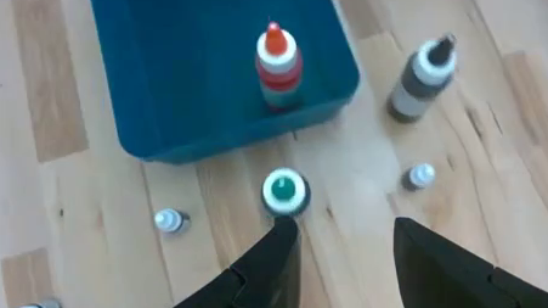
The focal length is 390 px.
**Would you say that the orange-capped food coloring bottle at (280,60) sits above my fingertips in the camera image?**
Yes.

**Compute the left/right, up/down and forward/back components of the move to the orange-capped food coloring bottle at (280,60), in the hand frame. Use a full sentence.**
In gripper coordinates, the offset from the fingertips to the orange-capped food coloring bottle at (280,60) is 0.031 m to the left, 0.028 m up and 0.177 m forward.

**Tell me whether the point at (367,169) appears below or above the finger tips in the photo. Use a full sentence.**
The point at (367,169) appears above the finger tips in the photo.

